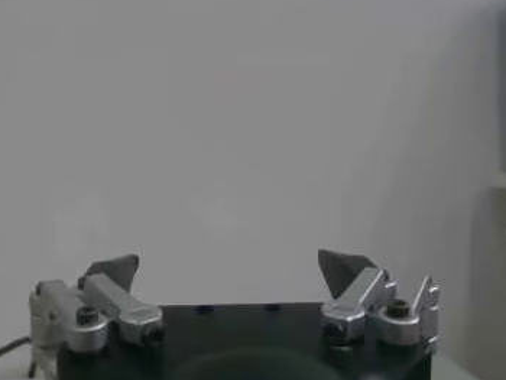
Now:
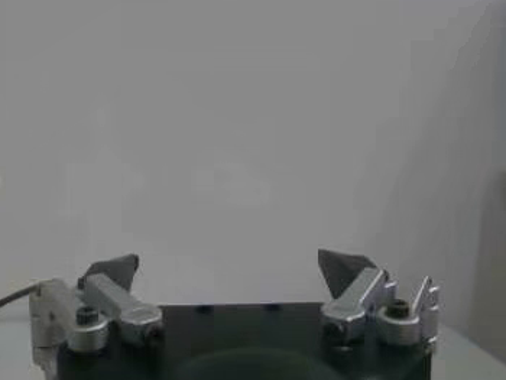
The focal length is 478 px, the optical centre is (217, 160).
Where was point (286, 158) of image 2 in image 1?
[263, 188]
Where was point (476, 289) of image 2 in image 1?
[469, 310]
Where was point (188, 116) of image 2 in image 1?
[158, 152]
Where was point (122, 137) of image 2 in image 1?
[89, 179]
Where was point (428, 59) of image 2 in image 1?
[404, 76]
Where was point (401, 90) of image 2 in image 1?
[377, 109]
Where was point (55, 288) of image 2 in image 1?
on the gripper
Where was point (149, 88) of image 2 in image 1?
[115, 126]
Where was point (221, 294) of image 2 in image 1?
hidden
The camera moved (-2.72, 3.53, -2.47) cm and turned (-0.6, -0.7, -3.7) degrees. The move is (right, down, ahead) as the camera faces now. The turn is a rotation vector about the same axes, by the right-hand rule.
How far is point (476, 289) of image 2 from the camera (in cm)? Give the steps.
Match in image 1: (469, 310)
Lens distortion: small
With the camera's turn undone = (469, 310) rotated by (0.6, 0.7, 3.7) degrees = (466, 322)
Shift in y = 322 - 289 = 33 px
Pixels from centre = 322 - 160 = 162 px
Depth = (focal length * move down - pixels from centre * move ahead) / shift = (478 * 3.53 - 162 * (-2.47)) / 33 = (1687.34 - (-400.14)) / 33 = 2087.48 / 33 = 63.3 cm
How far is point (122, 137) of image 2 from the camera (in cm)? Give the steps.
Match in image 1: (89, 179)
Lens distortion: small
With the camera's turn undone = (89, 179) rotated by (0.6, 0.7, 3.7) degrees = (94, 166)
Shift in y = 166 - 137 = 29 px
Pixels from centre = 166 - 160 = 6 px
Depth = (focal length * move down - pixels from centre * move ahead) / shift = (478 * 3.53 - 6 * (-2.47)) / 29 = (1687.34 - (-14.82)) / 29 = 1702.16 / 29 = 58.7 cm
